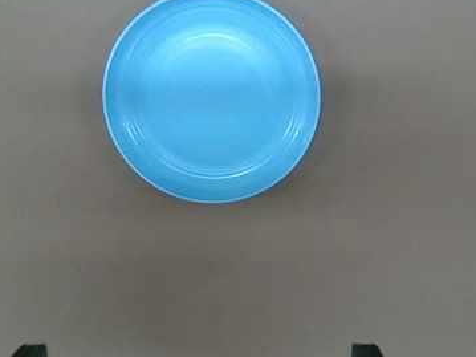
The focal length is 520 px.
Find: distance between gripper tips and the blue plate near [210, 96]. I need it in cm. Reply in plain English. Straight-line range from the fingertips to the blue plate near [210, 96]: 34.5 centimeters.
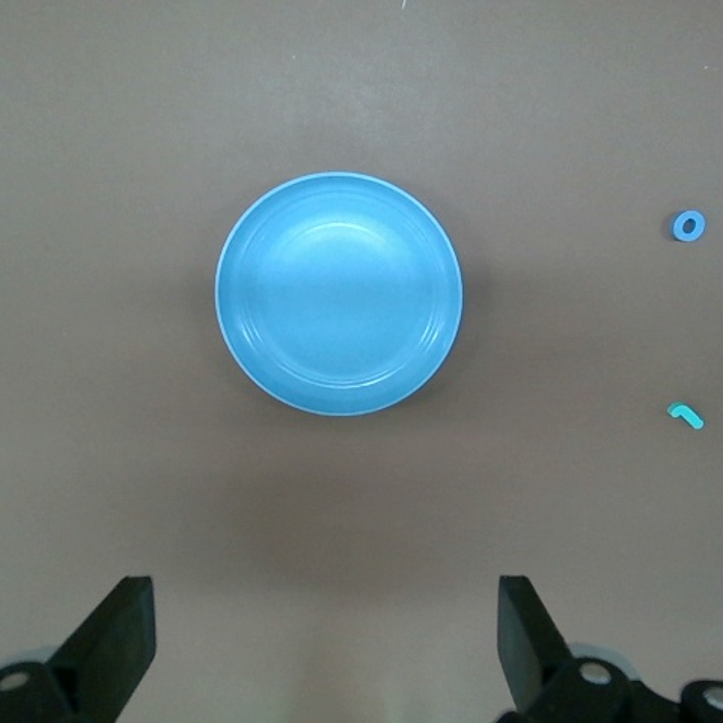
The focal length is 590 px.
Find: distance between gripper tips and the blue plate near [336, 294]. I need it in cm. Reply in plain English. Straight-line range from the fingertips to the blue plate near [336, 294]: 34.6 centimeters.
